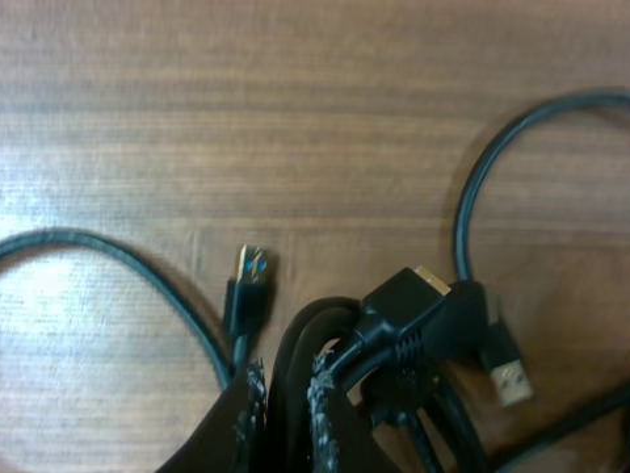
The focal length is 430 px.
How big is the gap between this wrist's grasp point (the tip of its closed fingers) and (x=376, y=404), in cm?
5.2

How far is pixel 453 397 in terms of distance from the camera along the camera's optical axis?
150mm

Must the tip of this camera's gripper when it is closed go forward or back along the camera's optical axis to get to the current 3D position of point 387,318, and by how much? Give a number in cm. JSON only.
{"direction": "forward", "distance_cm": 3.5}

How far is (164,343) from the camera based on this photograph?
15.3 cm

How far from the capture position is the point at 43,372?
146 mm

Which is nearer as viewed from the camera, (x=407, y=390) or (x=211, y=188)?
(x=407, y=390)

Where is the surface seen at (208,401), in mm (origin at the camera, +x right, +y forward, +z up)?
(-39, 151, -60)

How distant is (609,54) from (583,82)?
0.77 inches

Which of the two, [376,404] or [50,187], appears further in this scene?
[50,187]

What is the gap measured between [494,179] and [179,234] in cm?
12.9

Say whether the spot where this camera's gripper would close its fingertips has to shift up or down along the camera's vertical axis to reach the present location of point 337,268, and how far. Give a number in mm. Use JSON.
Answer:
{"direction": "up", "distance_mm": 22}

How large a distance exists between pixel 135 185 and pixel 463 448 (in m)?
0.153

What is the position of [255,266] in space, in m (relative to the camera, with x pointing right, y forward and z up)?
(-0.023, 0.159, -0.011)

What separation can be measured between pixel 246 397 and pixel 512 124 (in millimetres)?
162

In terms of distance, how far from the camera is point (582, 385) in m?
0.169

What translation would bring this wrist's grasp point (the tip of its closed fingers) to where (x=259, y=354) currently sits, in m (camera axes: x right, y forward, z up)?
(-0.014, 0.061, -0.009)

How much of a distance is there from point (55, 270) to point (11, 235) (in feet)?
0.071

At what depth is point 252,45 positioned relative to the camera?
0.177 meters

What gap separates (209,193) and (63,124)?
0.211 ft

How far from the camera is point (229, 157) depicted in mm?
167

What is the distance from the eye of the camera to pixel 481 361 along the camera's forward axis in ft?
0.529

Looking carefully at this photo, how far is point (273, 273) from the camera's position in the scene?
16.2 centimetres

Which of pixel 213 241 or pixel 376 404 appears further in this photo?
pixel 213 241

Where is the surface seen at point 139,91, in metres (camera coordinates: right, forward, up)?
(-0.071, 0.168, 0.059)

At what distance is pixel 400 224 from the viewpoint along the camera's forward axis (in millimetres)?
171
